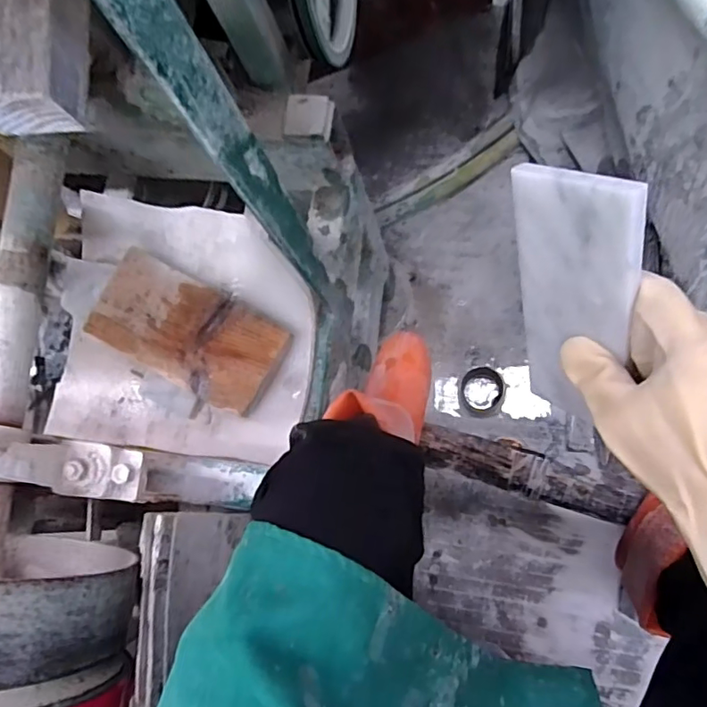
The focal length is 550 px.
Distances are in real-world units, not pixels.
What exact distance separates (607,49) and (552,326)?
0.561 metres

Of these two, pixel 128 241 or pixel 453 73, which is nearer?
pixel 128 241

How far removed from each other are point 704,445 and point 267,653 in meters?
0.250

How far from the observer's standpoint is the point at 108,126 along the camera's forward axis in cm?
76.6

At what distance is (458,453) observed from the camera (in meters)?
0.731

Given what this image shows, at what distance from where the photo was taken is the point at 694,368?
0.771 feet

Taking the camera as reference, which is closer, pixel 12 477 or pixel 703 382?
pixel 703 382

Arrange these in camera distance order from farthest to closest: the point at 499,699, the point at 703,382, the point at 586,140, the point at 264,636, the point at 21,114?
1. the point at 586,140
2. the point at 21,114
3. the point at 499,699
4. the point at 264,636
5. the point at 703,382

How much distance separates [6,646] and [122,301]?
17.21 inches

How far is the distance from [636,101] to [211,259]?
0.555m

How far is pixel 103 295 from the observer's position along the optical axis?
756mm

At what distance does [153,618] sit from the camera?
48.1 cm

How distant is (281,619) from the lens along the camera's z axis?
0.982ft

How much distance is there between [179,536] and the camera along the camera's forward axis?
0.530 meters

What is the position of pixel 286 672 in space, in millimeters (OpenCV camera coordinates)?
(-37, 181, 287)

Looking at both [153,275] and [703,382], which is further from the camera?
[153,275]

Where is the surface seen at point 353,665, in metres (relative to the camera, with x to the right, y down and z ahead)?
(0.000, 0.192, 0.309)

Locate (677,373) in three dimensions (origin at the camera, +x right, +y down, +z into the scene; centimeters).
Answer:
(14.8, 1.1, 23.8)

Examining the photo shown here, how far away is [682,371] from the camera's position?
23.7 centimetres

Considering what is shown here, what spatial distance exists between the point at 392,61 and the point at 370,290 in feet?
1.812

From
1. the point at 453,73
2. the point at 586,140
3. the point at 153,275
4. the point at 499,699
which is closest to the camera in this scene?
the point at 499,699

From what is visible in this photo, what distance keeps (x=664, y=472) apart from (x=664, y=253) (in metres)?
0.678

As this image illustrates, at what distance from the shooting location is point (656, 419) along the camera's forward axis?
9.55 inches
